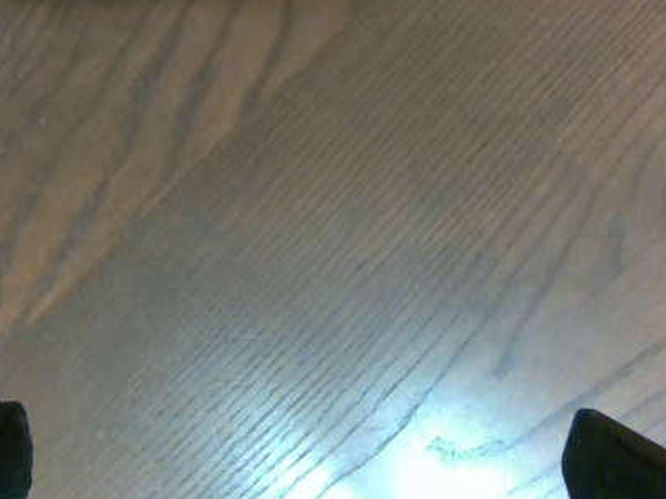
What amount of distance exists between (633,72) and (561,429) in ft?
0.590

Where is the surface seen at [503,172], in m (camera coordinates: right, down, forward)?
(0.080, -0.037, 0.261)

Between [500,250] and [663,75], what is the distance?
0.111 metres

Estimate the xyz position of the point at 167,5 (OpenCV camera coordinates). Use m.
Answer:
(-0.073, -0.107, 0.232)

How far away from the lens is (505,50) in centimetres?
25.3

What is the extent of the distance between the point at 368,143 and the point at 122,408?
6.86 inches

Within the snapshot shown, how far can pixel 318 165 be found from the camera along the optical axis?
0.251 metres

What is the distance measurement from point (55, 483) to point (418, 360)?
0.192 meters

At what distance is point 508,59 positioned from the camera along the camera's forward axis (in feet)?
0.831

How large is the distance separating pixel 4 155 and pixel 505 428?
277mm

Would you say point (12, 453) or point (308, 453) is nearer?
point (12, 453)

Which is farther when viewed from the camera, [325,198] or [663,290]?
[663,290]

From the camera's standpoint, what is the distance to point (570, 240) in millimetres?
271

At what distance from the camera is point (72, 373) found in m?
0.252

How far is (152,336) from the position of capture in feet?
0.832

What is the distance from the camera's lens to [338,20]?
0.242 metres

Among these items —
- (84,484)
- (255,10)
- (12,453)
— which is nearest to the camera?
(12,453)

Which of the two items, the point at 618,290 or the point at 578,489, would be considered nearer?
the point at 578,489

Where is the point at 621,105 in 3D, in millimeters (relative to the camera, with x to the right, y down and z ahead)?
(136, -68, 263)

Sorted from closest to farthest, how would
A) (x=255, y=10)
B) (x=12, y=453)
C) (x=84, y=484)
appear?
(x=12, y=453) < (x=255, y=10) < (x=84, y=484)

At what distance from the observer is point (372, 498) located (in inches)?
11.05

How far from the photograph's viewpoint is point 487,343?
0.900 feet

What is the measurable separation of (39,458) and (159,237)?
0.127m
